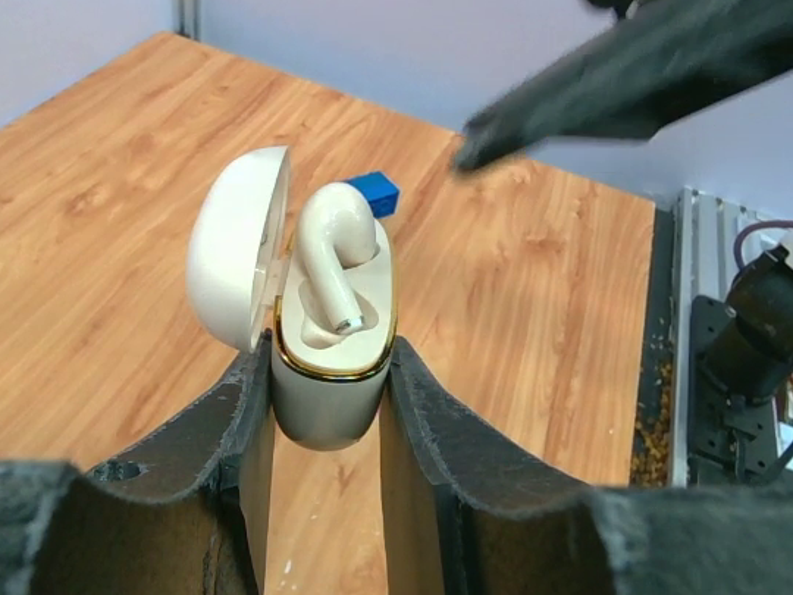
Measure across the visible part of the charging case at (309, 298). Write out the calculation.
Real span ≈ 5.0 cm
Edge pixels: (217, 176), (381, 393)
Span in the image = √((381 - 217)² + (393 - 176)²) = 272 px
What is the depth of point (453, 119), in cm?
87.6
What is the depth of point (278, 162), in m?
0.12
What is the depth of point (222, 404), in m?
0.10
